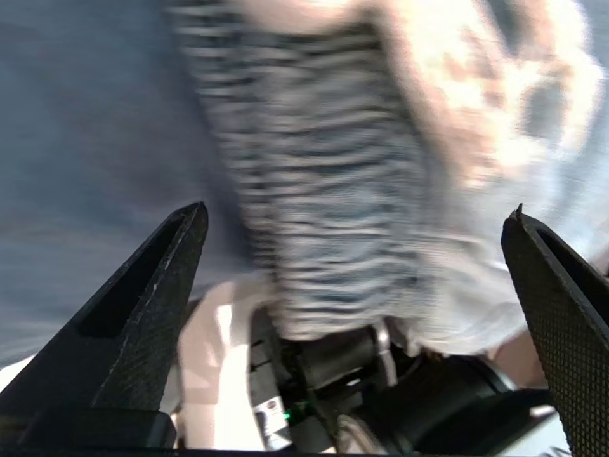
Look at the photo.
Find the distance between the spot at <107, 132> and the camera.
11 centimeters

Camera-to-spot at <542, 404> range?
34 centimeters

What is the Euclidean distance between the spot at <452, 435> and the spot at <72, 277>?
34 centimeters

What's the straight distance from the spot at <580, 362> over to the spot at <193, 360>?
49 centimeters

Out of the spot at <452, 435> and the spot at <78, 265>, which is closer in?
the spot at <78, 265>

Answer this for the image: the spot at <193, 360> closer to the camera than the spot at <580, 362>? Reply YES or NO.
NO

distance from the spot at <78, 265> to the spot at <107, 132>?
4 centimeters

